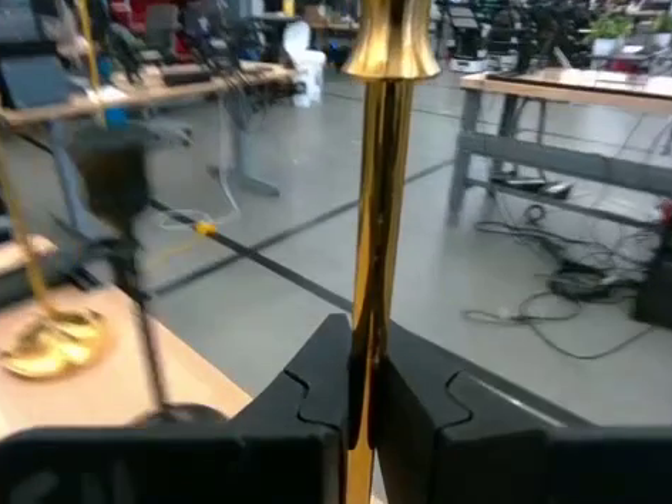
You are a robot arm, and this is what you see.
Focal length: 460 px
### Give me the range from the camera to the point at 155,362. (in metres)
0.19

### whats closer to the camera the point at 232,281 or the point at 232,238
point at 232,281

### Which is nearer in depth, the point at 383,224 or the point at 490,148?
point at 383,224

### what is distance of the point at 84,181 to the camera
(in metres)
0.14

